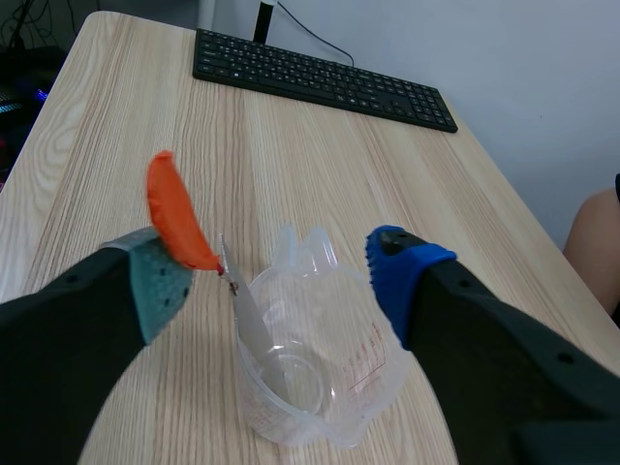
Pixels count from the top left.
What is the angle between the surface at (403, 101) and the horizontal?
7 degrees

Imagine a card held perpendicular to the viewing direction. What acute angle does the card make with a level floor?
45 degrees

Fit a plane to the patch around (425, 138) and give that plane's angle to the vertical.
90 degrees

